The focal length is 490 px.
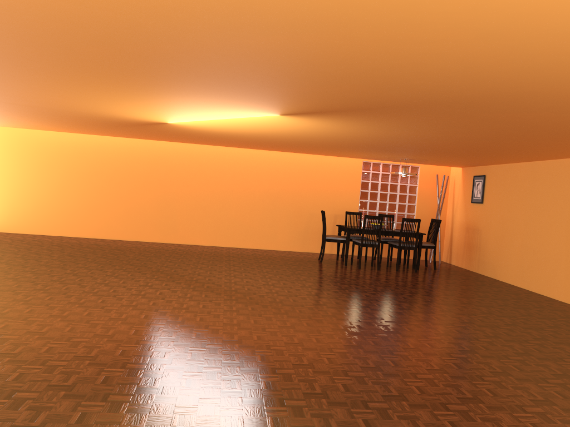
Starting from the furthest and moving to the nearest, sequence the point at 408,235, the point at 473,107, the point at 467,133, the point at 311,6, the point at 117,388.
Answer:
the point at 408,235 > the point at 467,133 > the point at 473,107 > the point at 117,388 > the point at 311,6

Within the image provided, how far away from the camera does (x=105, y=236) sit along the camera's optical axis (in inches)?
332

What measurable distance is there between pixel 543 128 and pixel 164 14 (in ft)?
10.7

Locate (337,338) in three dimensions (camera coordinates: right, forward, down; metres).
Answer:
(0.38, 3.59, 0.91)

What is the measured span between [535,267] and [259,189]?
14.7ft

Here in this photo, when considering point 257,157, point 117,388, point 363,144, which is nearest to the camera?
point 117,388

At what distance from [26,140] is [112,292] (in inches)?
196

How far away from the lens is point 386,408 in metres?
2.45

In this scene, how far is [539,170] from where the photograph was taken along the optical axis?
6483 millimetres

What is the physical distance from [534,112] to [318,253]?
5738mm

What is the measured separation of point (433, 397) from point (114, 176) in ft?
23.0

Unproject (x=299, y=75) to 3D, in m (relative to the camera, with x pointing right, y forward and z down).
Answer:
(0.09, 2.86, -0.80)

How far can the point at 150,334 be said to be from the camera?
3.33 meters

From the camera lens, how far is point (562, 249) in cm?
594

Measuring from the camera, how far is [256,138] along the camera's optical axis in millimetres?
6454

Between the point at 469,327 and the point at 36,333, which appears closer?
the point at 36,333

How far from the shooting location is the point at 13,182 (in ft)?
26.9

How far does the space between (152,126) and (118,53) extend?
11.3 ft

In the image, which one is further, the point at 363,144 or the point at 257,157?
the point at 257,157

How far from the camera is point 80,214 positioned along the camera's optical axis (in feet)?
27.4

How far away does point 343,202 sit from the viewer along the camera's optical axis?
8873 mm

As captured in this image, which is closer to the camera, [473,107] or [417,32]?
[417,32]

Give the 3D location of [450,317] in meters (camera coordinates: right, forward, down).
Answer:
(1.53, 4.58, 0.96)
